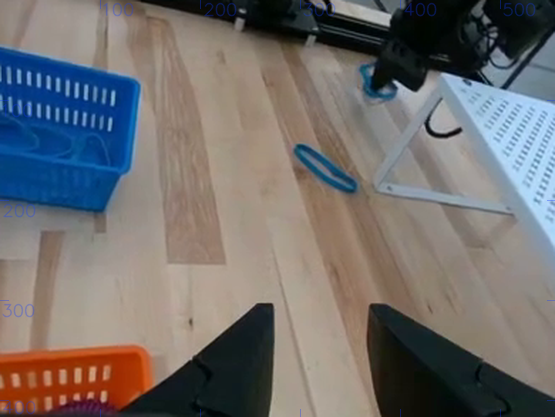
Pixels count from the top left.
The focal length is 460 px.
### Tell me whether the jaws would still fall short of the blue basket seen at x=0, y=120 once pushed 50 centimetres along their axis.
no

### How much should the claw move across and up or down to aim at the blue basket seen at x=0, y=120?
23.7 centimetres left and 1.8 centimetres up.

